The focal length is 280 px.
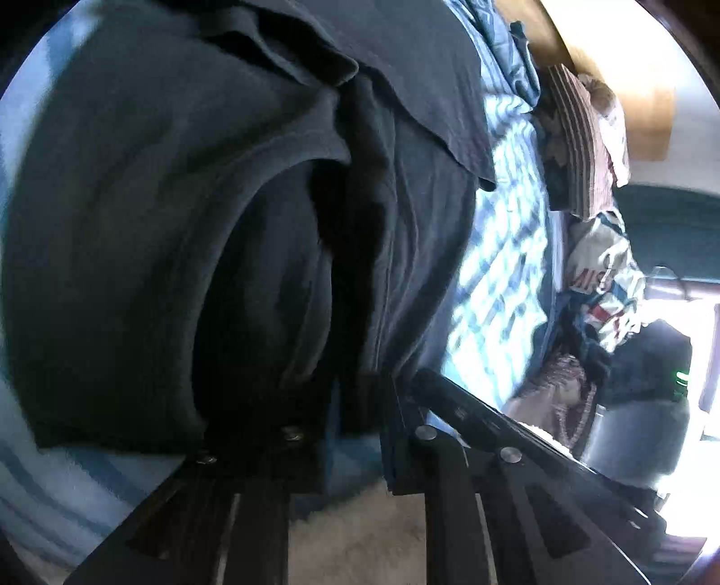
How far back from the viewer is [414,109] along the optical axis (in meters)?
0.127

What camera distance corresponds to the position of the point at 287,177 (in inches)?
3.55

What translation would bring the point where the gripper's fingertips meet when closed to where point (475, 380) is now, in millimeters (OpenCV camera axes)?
(110, 37, 106)

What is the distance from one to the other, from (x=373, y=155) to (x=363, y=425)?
0.114m

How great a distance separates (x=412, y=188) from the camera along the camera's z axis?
0.133m

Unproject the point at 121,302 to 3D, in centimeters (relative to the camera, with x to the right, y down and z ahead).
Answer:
(-7.2, 0.0, 6.1)

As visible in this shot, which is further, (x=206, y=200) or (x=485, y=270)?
(x=485, y=270)

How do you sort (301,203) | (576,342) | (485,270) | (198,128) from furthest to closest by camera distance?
1. (576,342)
2. (485,270)
3. (301,203)
4. (198,128)

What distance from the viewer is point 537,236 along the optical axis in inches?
12.17

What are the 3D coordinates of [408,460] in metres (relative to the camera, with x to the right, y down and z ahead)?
(0.013, 0.041, 0.064)

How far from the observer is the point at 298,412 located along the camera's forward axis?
76 millimetres

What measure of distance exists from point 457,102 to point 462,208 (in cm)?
9.2

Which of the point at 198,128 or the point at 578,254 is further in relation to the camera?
the point at 578,254

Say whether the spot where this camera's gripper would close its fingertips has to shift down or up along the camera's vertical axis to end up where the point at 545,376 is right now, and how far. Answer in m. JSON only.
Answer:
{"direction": "down", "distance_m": 0.072}

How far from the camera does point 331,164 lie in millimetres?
103

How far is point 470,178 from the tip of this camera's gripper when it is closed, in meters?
0.147

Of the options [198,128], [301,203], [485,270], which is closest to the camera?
[198,128]

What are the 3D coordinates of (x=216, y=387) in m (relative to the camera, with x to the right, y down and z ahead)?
(-0.049, 0.029, 0.084)

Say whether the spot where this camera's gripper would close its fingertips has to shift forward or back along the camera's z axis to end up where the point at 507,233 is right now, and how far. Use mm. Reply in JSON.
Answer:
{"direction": "forward", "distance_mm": 119}

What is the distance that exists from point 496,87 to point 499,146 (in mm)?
105

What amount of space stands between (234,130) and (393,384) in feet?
0.354

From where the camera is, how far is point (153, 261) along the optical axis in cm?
6.6

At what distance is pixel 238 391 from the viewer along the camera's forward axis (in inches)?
3.45

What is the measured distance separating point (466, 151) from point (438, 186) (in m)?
0.052

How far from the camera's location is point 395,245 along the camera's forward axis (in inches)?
4.72

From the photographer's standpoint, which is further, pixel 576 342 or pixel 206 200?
pixel 576 342
